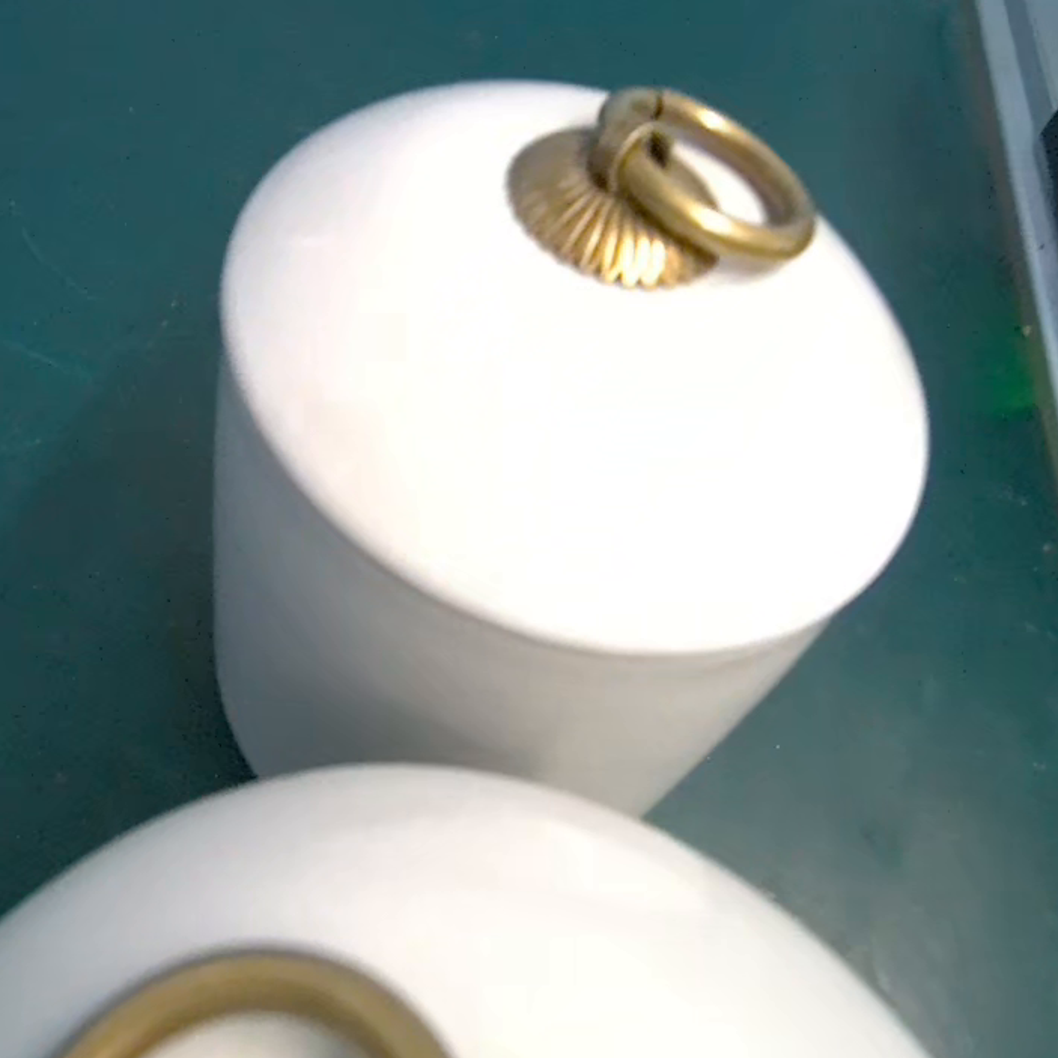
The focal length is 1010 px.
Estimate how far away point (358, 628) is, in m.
0.097
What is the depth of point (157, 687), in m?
0.155
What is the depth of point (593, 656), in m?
0.088
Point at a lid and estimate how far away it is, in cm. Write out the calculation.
Location: (632, 468)
Endpoints: (257, 188), (885, 562)
Apparent size = sqrt((885 - 257)**2 + (562 - 188)**2) = 731 px
Real size ~ 7.0 cm
Depth = focal length * real size / apparent size = 1010 * 7.0 / 731 = 9.7 cm
